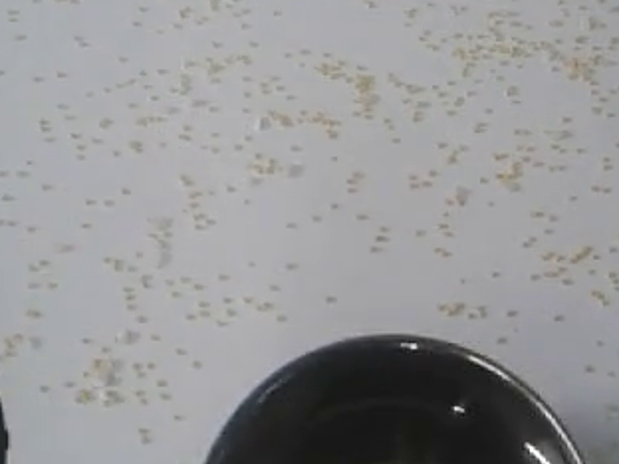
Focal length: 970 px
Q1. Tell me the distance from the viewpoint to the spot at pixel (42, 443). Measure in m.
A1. Close to 0.248m.

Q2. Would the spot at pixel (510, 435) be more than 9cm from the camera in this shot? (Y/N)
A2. Y

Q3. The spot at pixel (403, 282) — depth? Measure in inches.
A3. 10.2in, roughly.

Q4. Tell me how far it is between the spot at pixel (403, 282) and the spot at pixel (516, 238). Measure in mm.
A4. It comes to 33mm.

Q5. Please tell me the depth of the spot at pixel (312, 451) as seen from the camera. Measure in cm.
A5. The depth is 20.1cm.

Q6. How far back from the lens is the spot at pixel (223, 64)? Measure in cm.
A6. About 29.1cm.

